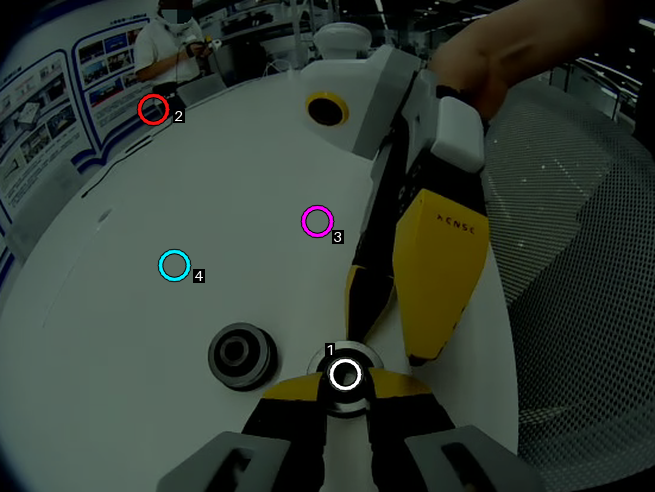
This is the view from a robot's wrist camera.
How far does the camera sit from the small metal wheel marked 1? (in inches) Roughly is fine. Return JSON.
{"answer_in": 5}
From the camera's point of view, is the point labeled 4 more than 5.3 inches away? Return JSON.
{"answer": true}
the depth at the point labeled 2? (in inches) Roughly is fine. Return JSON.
{"answer_in": 68}
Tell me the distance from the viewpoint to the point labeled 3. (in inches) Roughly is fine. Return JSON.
{"answer_in": 9}
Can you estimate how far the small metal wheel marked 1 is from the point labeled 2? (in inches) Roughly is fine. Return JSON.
{"answer_in": 107}
